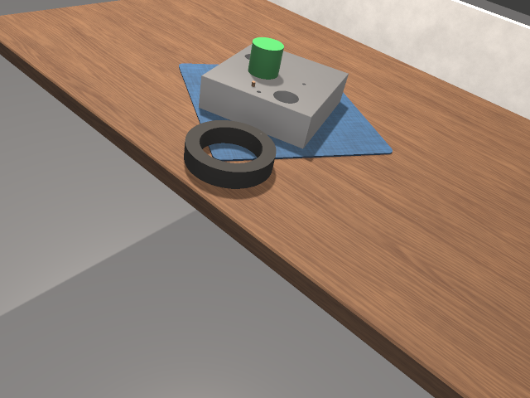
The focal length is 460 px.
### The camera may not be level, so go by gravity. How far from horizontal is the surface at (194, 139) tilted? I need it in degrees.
0°

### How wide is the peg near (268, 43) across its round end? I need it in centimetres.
4.4 centimetres

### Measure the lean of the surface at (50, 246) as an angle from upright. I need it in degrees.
90°

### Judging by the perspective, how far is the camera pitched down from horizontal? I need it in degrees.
39°

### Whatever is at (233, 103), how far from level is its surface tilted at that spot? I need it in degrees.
90°

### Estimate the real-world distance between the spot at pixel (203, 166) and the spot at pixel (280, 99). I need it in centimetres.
18.2 centimetres

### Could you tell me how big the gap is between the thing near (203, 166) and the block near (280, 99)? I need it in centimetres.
3.2 centimetres

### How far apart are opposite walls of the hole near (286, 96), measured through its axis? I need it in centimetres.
3.5 centimetres

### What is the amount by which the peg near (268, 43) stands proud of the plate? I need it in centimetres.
4.2 centimetres

